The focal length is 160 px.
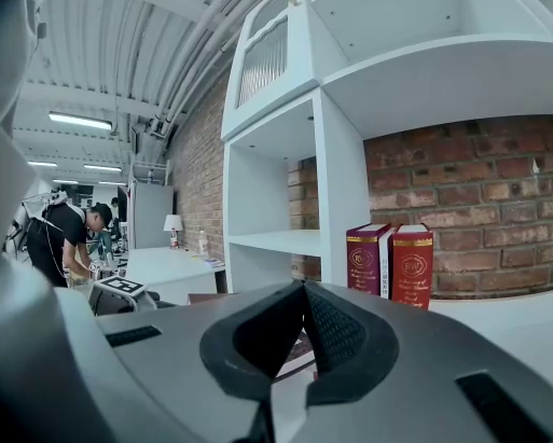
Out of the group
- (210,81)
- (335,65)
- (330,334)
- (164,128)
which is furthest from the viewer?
(164,128)

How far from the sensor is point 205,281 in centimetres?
96.5

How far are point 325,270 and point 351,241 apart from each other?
6.3 centimetres

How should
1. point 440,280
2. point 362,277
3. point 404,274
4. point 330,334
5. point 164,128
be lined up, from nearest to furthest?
1. point 330,334
2. point 404,274
3. point 362,277
4. point 440,280
5. point 164,128

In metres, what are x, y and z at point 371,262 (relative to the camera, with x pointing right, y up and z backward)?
(0.134, -0.062, -0.208)

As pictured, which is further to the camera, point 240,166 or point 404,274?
point 240,166

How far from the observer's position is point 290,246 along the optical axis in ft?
0.835

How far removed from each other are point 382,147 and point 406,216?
213 mm

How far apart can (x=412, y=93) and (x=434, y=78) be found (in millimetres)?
49

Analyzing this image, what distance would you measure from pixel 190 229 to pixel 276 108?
5.414 feet

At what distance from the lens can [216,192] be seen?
116.5 cm

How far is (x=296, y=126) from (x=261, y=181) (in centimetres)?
20.3

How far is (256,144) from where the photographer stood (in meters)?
0.386

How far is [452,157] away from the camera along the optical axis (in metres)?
0.245

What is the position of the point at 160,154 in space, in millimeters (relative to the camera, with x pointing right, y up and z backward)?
(-2741, 1443, -3255)

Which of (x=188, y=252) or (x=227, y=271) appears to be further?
(x=188, y=252)

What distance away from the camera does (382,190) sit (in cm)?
39.3

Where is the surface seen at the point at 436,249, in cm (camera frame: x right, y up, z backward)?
(40.0, -8.6, -29.9)

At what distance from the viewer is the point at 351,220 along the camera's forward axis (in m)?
0.259

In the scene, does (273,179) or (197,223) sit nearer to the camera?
(273,179)

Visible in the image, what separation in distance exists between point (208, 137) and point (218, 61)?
87.3 centimetres

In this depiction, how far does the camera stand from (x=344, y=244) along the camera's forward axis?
232mm

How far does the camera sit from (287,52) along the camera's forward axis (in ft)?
0.724
